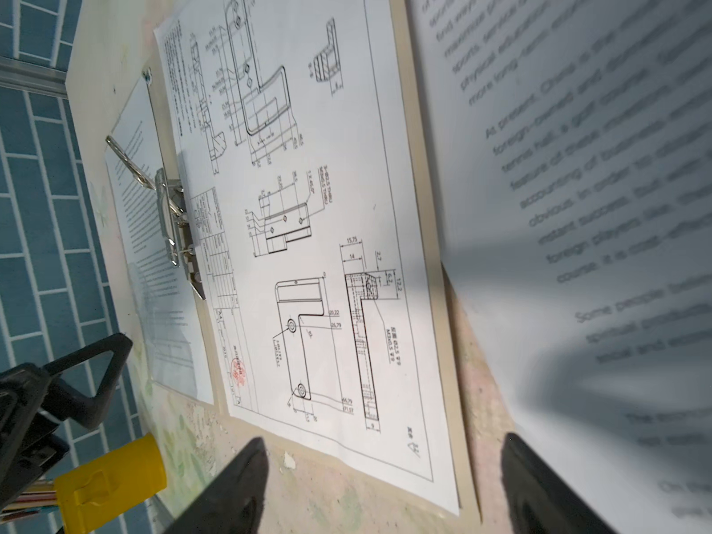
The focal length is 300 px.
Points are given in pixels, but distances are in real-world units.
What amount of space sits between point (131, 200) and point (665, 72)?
1.566 feet

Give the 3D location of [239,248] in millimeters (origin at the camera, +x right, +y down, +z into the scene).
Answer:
(-82, -11, 222)

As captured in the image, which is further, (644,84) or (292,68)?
(292,68)

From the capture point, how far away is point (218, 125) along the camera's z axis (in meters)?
0.22

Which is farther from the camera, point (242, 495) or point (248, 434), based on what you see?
point (248, 434)

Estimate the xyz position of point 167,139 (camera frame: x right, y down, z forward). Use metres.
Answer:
(-0.167, -0.107, 0.286)

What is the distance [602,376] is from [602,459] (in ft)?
0.08

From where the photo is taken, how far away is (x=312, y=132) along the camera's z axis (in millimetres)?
155

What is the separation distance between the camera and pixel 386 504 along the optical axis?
0.16 m

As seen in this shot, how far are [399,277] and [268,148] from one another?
0.364 feet

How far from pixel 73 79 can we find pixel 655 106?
0.70m

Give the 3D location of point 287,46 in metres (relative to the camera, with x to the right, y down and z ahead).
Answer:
(-0.034, -0.105, 0.160)

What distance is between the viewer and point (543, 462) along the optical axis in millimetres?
89

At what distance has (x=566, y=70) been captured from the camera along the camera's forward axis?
0.08m

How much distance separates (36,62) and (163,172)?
499mm

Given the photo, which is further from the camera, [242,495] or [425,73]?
[425,73]

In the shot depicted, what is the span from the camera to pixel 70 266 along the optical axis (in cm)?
58.0

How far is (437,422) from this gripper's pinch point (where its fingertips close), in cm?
4.6

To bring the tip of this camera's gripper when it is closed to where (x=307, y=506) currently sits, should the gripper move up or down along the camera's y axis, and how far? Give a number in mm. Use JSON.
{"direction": "down", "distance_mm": 109}

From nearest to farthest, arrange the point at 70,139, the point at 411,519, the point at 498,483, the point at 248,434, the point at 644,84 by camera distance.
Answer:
the point at 644,84 → the point at 498,483 → the point at 411,519 → the point at 248,434 → the point at 70,139

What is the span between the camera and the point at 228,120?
209 millimetres

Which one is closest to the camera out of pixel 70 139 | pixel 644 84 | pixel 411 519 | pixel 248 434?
pixel 644 84

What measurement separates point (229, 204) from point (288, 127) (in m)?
0.08

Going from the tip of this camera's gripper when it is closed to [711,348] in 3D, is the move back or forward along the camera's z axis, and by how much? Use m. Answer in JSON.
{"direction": "back", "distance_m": 0.024}

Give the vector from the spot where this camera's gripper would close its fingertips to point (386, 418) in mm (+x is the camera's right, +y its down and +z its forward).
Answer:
(9, 17, 54)

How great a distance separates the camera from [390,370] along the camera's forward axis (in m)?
0.14

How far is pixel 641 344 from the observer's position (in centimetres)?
7.7
